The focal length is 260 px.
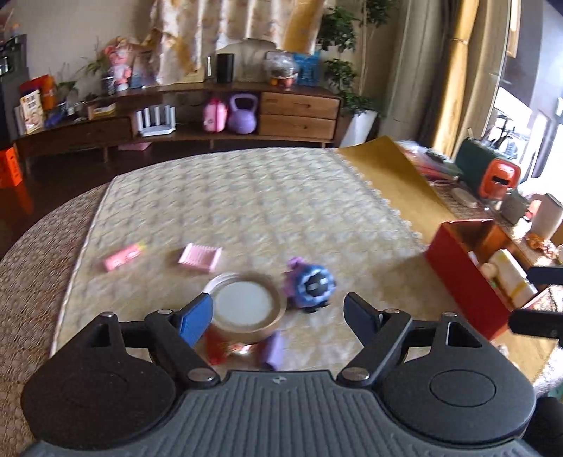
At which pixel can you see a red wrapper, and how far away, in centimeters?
(225, 348), 21.7 centimeters

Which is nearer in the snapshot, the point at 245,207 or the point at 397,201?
the point at 245,207

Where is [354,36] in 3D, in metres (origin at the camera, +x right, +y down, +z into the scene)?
(0.497, -1.300, 1.314)

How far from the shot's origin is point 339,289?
0.309 m

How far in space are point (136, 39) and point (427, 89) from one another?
6.616 ft

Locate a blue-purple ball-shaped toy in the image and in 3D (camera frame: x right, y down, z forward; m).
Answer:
[311,287], at (0.032, 0.052, 0.256)

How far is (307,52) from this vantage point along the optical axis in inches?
55.47

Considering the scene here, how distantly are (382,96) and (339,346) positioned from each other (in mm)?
1932

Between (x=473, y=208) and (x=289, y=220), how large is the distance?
1.651 feet

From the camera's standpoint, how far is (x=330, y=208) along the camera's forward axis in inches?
17.53

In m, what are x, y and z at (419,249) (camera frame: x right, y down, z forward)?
(0.227, 0.025, 0.383)

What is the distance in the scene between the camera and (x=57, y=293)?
246 millimetres

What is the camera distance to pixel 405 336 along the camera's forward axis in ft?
0.260

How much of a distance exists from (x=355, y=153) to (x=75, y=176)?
1.739m

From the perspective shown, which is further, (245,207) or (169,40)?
(169,40)

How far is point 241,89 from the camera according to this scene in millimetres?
1446

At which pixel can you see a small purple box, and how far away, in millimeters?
(273, 350), 220 millimeters

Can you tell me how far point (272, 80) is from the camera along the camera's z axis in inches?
59.94

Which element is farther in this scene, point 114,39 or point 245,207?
point 114,39

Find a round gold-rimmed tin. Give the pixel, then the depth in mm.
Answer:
[246,311], 229 mm

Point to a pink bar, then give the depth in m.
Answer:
(123, 257), 0.293 m

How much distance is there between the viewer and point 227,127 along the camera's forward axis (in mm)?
1611
